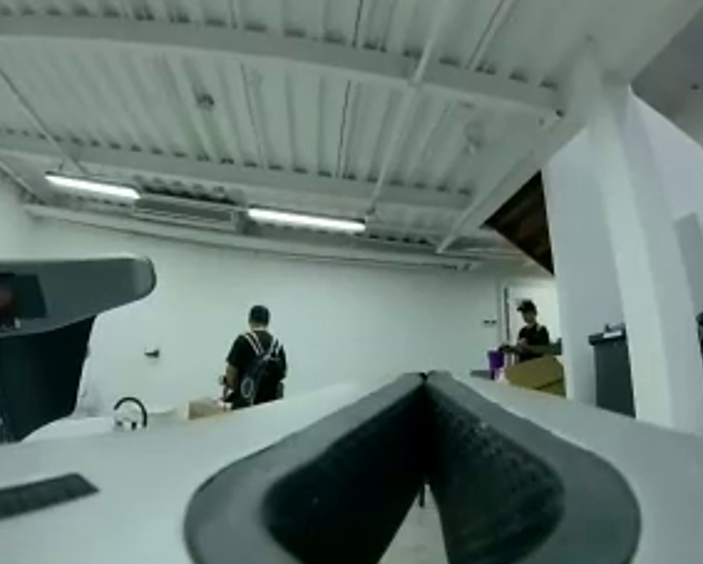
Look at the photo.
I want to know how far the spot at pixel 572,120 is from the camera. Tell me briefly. From where the picture was taken, the spot at pixel 572,120 is about 1.933 m away.
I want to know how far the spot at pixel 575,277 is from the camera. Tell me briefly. From where the picture was taken, the spot at pixel 575,277 is about 2.247 m away.
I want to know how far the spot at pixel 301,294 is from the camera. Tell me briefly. From where the picture was taken, the spot at pixel 301,294 is about 4.863 m away.
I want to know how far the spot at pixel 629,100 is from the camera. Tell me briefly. From where the picture was taken, the spot at pixel 629,100 is about 1.484 m away.
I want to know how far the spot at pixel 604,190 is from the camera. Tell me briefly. From where the picture was taken, the spot at pixel 604,190 is about 1.532 m away.
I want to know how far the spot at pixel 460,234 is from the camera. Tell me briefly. From where the picture was taken, the spot at pixel 460,234 is about 4.075 m away.
